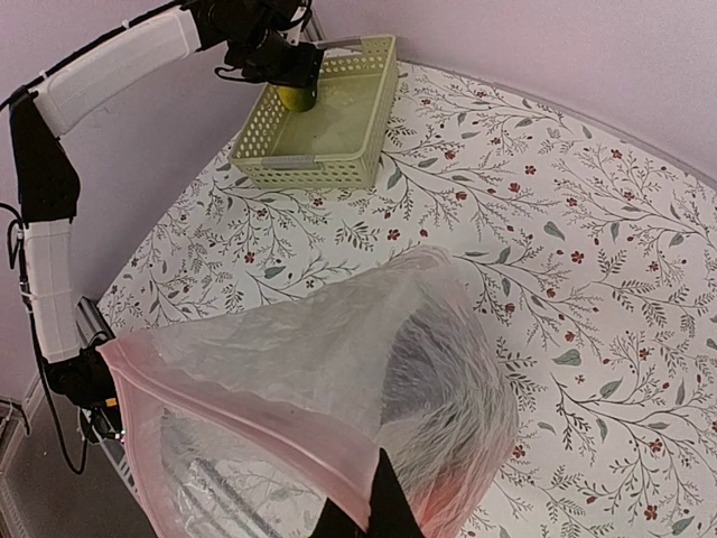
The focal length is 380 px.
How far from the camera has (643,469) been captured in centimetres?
29.1

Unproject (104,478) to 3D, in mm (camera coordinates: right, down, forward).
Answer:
(-393, 324, 434)

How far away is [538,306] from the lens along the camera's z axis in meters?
0.402

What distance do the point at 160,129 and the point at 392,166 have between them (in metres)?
0.422

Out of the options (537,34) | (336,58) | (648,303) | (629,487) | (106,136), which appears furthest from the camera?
(336,58)

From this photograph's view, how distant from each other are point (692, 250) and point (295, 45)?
61.0 centimetres

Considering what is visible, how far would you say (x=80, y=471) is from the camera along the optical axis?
1.457 ft

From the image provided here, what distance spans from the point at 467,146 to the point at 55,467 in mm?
879

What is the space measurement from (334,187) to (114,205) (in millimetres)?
407

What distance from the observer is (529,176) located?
0.477 m

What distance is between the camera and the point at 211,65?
608 mm

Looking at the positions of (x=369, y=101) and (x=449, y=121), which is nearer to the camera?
(x=449, y=121)

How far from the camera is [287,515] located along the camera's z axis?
0.238 meters

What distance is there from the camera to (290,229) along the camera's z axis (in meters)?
0.537

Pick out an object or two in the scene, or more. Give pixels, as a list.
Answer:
- bag [336, 348]

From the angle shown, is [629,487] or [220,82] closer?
[629,487]

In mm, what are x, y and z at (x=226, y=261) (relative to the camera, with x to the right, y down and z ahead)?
(-197, -8, 542)

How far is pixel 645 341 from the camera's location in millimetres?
348
